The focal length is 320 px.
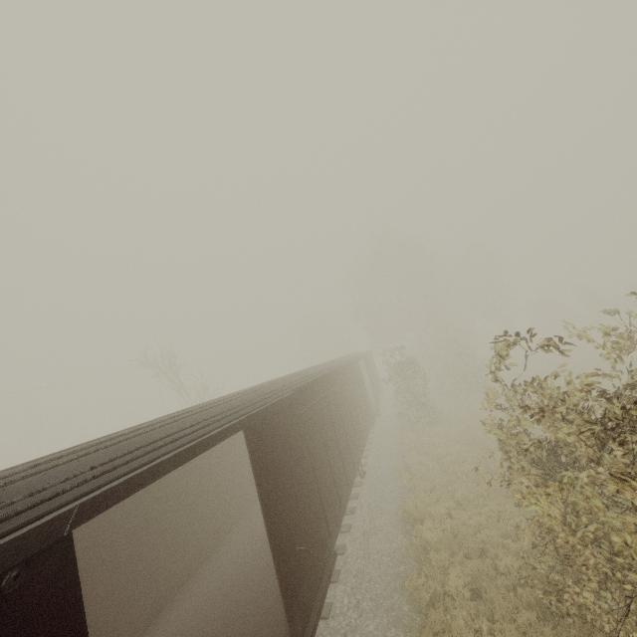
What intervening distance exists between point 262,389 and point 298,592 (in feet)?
13.3

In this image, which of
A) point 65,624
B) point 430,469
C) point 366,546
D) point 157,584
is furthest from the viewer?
point 430,469

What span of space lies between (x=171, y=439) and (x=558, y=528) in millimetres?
6384

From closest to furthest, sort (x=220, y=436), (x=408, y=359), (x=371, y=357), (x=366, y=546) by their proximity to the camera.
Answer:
1. (x=220, y=436)
2. (x=366, y=546)
3. (x=408, y=359)
4. (x=371, y=357)

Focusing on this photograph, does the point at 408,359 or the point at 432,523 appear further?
the point at 408,359

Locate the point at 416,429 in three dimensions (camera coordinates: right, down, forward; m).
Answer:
(6.10, 6.90, 19.81)

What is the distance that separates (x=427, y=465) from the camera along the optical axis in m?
14.6

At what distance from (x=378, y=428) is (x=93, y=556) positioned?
17.3m

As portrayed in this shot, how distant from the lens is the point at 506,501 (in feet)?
31.3

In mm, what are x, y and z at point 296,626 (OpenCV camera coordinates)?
(-340, 4681, 4840)

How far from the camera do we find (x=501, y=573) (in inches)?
299

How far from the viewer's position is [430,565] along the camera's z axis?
784cm

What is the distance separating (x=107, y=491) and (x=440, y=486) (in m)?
11.9

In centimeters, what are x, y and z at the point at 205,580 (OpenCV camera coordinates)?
(-252, 585, 711)

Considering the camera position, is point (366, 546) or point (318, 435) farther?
point (366, 546)

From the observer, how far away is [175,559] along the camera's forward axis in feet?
23.4

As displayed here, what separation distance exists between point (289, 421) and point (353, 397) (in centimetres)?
834

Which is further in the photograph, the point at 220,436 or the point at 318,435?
the point at 318,435

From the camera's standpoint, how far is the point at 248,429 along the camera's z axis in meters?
5.15

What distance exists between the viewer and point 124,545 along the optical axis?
6.17 metres
